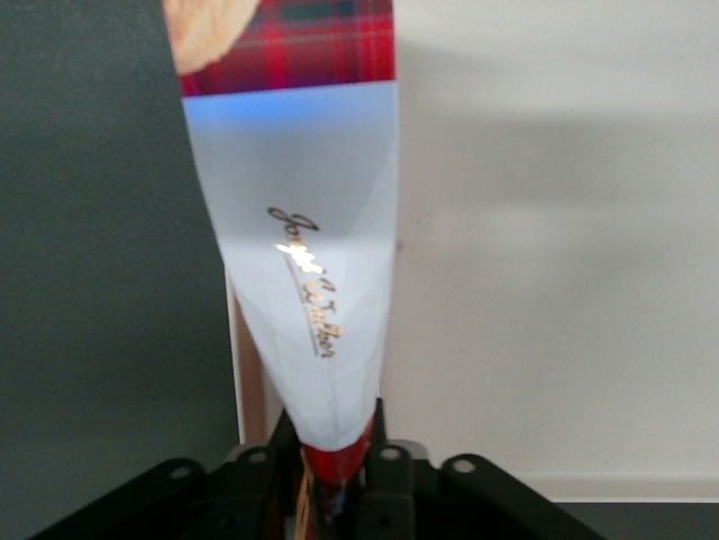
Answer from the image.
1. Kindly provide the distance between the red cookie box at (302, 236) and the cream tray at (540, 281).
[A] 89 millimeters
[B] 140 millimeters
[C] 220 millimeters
[B] 140 millimeters
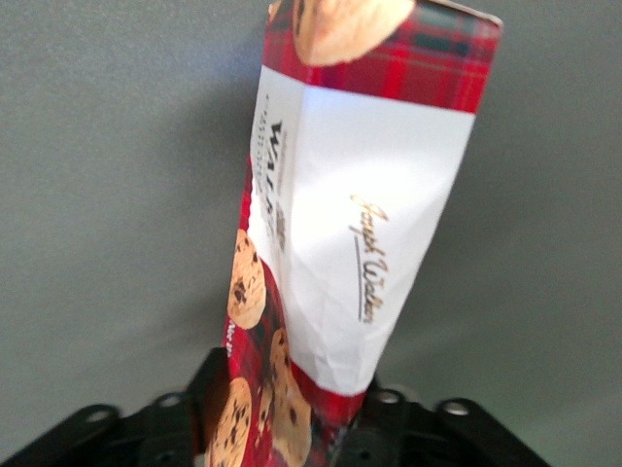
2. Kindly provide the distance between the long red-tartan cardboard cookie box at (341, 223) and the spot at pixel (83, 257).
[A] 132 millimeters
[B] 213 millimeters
[A] 132 millimeters
